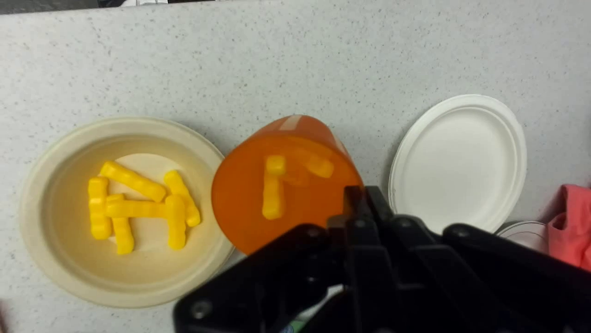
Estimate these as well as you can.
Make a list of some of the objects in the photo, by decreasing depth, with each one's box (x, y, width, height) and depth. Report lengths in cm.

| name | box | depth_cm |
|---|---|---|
| white oval paper plate | [497, 221, 52, 33] | 45.0 |
| pink cloth | [548, 185, 43, 86] | 43.7 |
| white oval paper plate | [388, 95, 138, 139] | 39.5 |
| yellow candy piece | [164, 170, 37, 57] | 29.3 |
| yellow candy piece | [106, 193, 28, 62] | 29.0 |
| yellow candy piece | [165, 194, 21, 56] | 29.0 |
| yellow candy piece | [88, 177, 24, 63] | 28.2 |
| yellow candy piece | [106, 200, 61, 18] | 28.0 |
| yellow candy piece | [100, 161, 66, 42] | 27.5 |
| beige paper bowl | [19, 118, 214, 190] | 25.6 |
| yellow candy piece | [295, 148, 39, 31] | 17.5 |
| yellow candy piece | [265, 155, 21, 21] | 17.1 |

